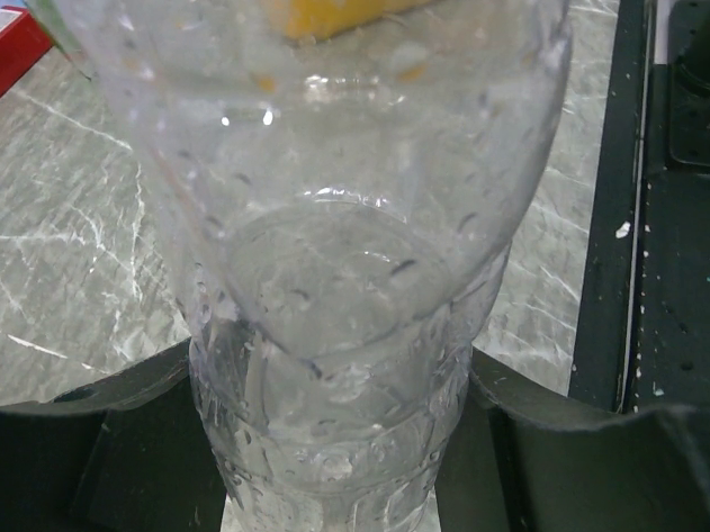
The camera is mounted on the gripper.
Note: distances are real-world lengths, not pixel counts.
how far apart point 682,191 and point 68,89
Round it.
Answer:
61 centimetres
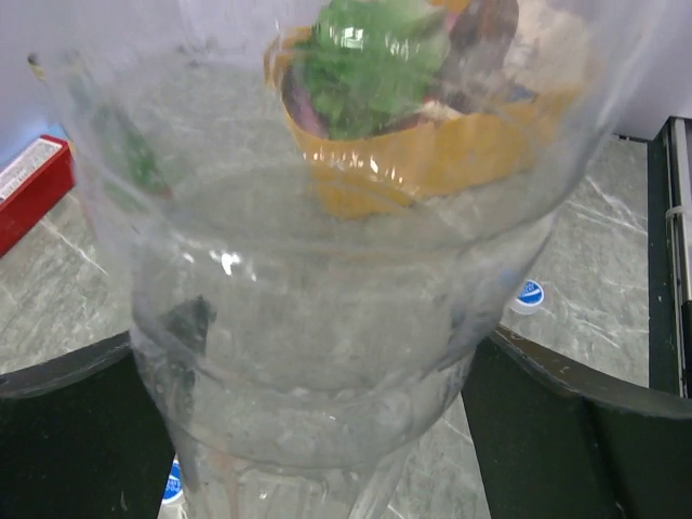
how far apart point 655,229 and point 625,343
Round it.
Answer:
15 centimetres
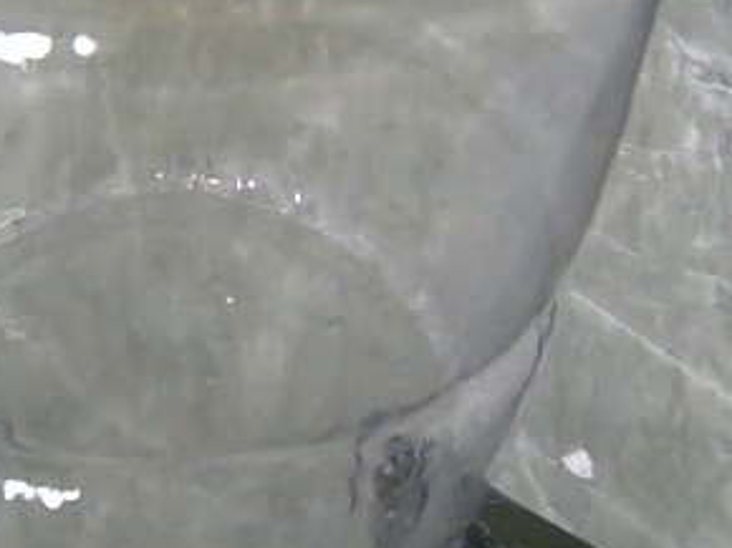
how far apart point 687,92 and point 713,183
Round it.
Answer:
4 centimetres
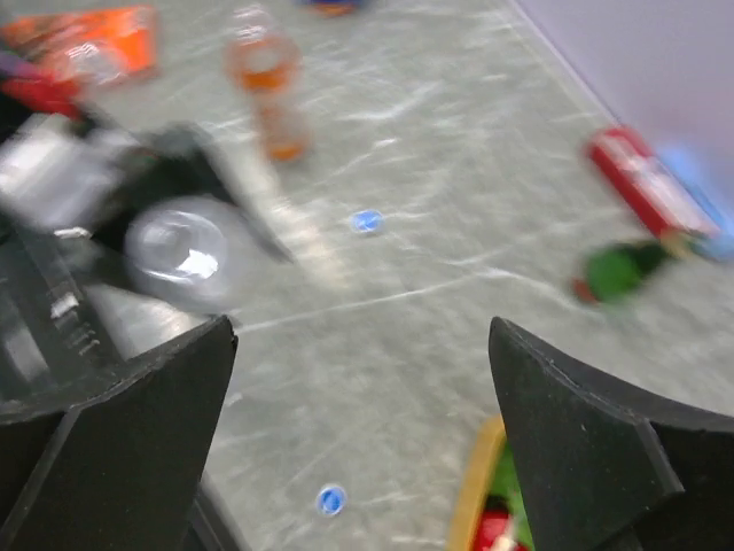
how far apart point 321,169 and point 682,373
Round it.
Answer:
54 centimetres
